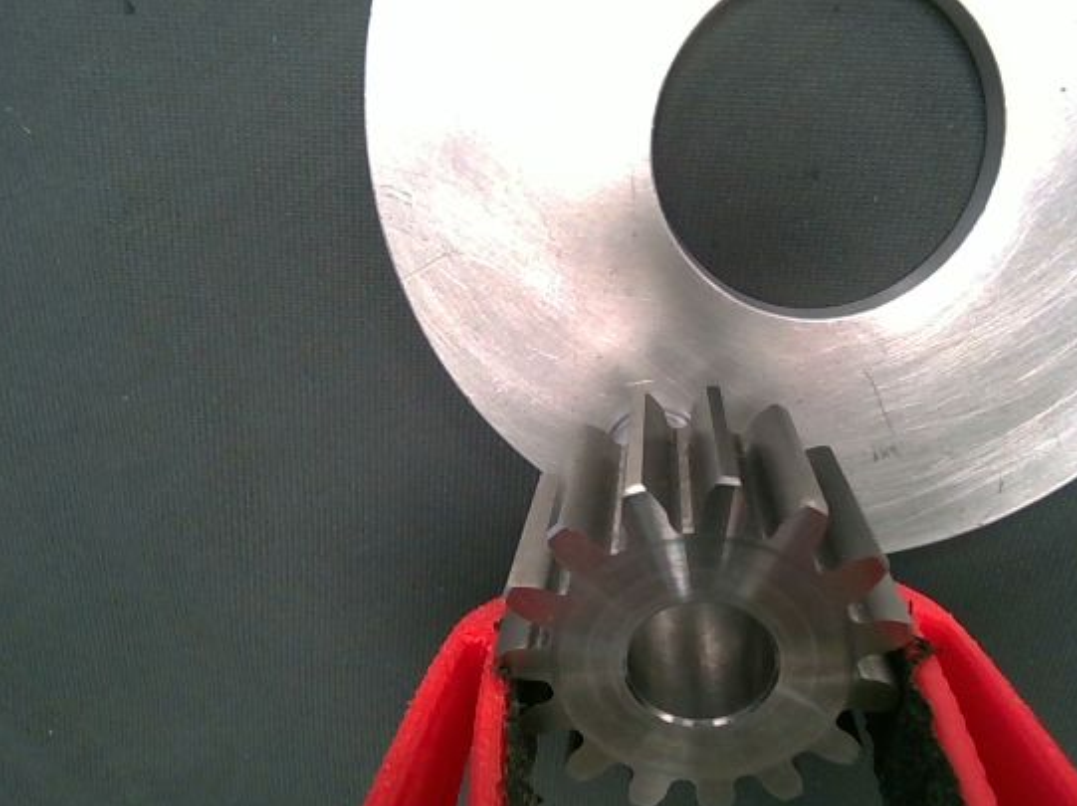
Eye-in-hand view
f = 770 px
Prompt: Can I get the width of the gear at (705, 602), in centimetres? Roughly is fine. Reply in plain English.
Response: I'd put it at 4 centimeters.

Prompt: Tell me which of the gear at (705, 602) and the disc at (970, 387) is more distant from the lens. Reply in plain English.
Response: The more distant is the disc.

